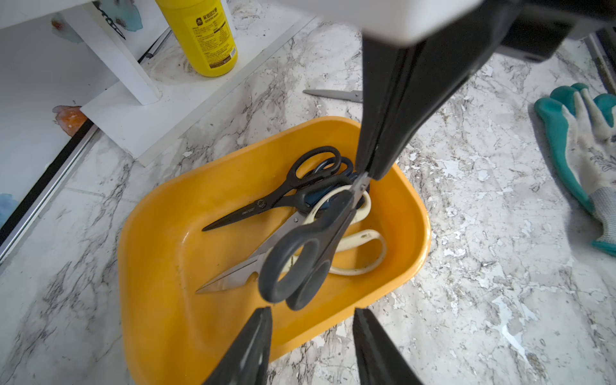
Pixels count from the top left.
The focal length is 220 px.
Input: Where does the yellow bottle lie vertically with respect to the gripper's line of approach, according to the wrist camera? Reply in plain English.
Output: In gripper coordinates, the vertical delta from the gripper's pointing axis to the yellow bottle is 13.4 cm up.
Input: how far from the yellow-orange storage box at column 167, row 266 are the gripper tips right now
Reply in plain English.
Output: From the end effector fingertips to the yellow-orange storage box it is 17.6 cm.
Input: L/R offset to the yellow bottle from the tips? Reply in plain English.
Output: The arm's lateral step to align the jaws with the yellow bottle is 13.6 cm left.
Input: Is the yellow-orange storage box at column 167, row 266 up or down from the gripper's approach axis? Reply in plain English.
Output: In the gripper frame, pointing straight at the yellow-orange storage box at column 167, row 266 requires the gripper to move down.
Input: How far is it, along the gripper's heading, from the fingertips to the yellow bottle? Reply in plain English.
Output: The along-axis distance from the fingertips to the yellow bottle works out to 26.5 cm.
